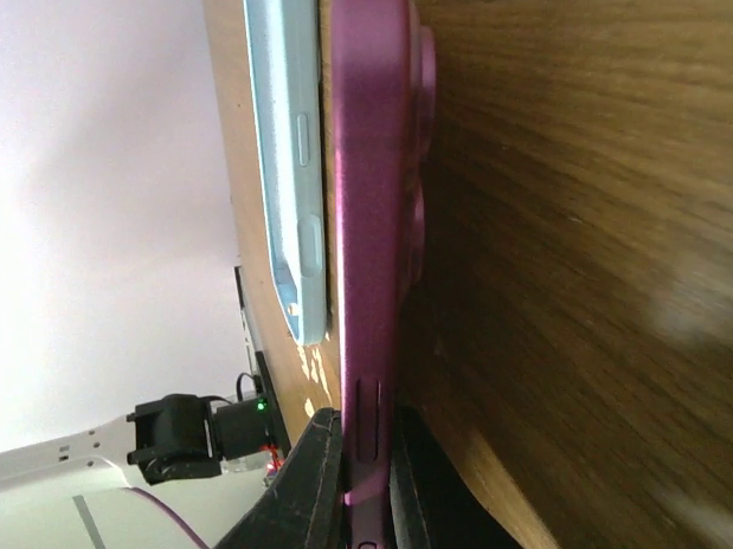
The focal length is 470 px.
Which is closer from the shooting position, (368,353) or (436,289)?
(368,353)

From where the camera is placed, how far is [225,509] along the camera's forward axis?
1105 mm

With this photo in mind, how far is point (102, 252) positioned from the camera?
694 mm

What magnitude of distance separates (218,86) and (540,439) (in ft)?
1.799

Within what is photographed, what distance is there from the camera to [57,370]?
0.763 m

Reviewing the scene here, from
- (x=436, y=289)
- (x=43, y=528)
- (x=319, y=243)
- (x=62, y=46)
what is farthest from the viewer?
(x=43, y=528)

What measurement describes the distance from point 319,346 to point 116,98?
54.7 centimetres

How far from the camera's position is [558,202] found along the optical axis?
0.206 ft

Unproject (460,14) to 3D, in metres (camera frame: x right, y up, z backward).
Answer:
(0.015, 0.043, -0.076)

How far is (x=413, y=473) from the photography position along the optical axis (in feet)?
0.212

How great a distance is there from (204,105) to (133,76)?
9.3cm

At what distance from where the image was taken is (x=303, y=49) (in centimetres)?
14.5

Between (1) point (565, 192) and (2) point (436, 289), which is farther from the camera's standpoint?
(2) point (436, 289)

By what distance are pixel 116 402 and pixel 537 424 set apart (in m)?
0.923

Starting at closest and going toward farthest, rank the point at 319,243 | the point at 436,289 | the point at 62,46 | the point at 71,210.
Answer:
the point at 436,289, the point at 319,243, the point at 62,46, the point at 71,210

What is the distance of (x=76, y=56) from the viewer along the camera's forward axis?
0.566 m

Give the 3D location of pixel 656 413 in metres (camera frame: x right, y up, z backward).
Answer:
(0.034, -0.016, -0.054)

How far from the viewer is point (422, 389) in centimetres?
12.0

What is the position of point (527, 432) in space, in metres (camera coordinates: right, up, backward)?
(0.028, -0.027, -0.079)

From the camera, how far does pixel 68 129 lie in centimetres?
60.0

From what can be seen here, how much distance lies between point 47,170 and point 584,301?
0.732m

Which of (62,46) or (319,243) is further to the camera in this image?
(62,46)

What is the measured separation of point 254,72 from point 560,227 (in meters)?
0.181
